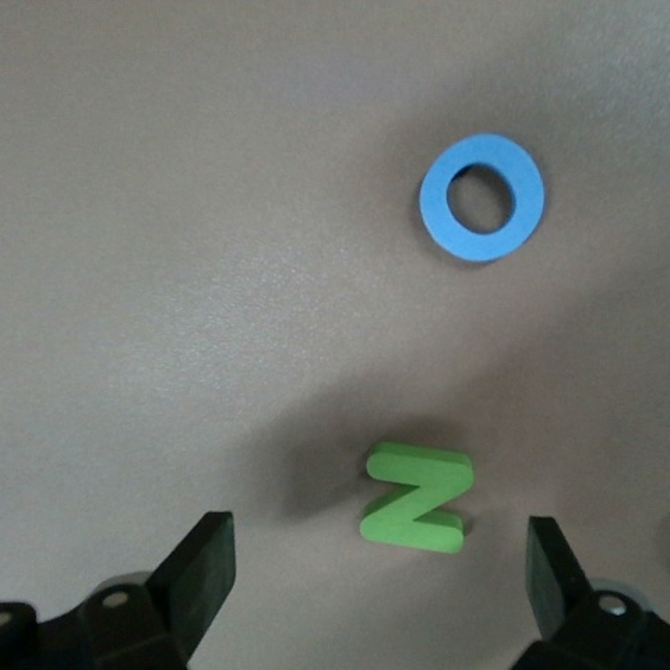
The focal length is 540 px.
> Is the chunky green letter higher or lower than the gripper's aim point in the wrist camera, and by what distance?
0.9 inches up
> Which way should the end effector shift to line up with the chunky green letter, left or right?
right
